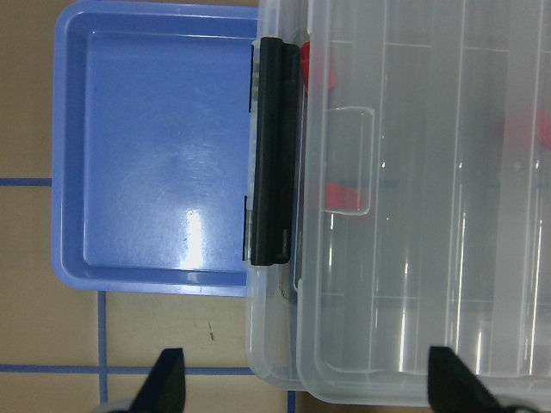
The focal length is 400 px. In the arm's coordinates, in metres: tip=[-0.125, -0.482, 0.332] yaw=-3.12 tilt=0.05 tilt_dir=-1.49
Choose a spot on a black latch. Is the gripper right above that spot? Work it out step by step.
Black latch: at (280, 60)
Going straight down, the gripper lands at: (288, 239)
Offset right in the image ≈ -0.008 m
Offset up in the image ≈ 0.166 m
Image right, in the arm's axes = (cos(yaw), sin(yaw)) = (cos(-3.12), sin(-3.12)) = (-1.000, -0.022)
Image up, in the arm's axes = (-sin(yaw), cos(yaw)) = (0.022, -1.000)
Move = offset right · image right + offset up · image up = -0.008 · (-1.000, -0.022) + 0.166 · (0.022, -1.000) = (0.012, -0.166) m
Target = tip + move = (-0.125, -0.482) + (0.012, -0.166) = (-0.113, -0.648) m
Distance to move = √(0.012² + (-0.166)²) = 0.166 m
Lined up (within 0.02 m)? 0.166 ≥ 0.02, so no
